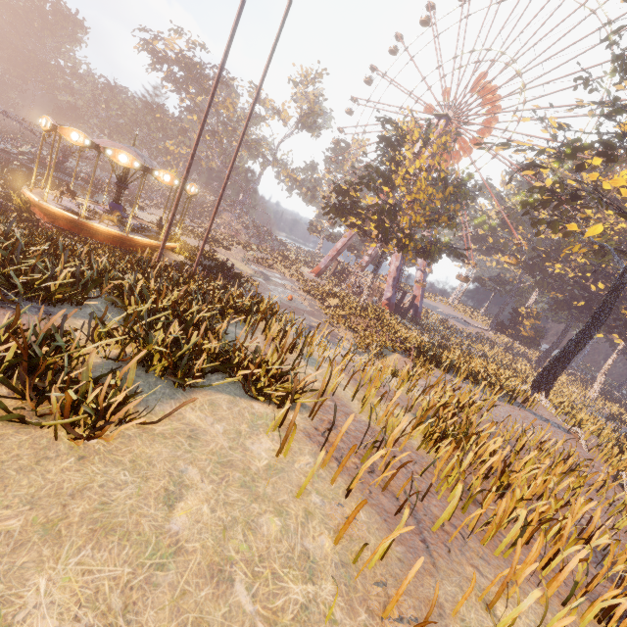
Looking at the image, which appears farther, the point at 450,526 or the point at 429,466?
the point at 429,466

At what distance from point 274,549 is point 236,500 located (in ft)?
2.74

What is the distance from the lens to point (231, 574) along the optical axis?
359 cm

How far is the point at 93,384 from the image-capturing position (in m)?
5.33

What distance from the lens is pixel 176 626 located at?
9.73 feet

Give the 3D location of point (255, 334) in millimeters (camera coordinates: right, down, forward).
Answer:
(-2045, 739, 11000)

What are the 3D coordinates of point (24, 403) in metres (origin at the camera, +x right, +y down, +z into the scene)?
(-4.17, 1.29, 4.51)

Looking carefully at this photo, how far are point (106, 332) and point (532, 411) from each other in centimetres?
2197

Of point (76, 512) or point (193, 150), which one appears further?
point (193, 150)

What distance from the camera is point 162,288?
29.8 feet

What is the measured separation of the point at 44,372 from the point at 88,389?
72 centimetres

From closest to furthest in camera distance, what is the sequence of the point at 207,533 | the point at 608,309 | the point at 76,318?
1. the point at 207,533
2. the point at 76,318
3. the point at 608,309

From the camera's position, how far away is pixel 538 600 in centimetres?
538

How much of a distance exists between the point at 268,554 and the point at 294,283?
34103 millimetres

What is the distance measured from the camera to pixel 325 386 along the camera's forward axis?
8586 millimetres

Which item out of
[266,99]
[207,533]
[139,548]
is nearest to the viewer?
[139,548]

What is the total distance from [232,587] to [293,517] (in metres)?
1.33

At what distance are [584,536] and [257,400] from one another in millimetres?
8419

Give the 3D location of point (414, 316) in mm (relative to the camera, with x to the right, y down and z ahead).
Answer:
(15131, 512, 46781)

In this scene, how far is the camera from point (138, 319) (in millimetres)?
6566

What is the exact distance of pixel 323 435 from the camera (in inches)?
278

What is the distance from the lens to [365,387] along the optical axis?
35.5ft
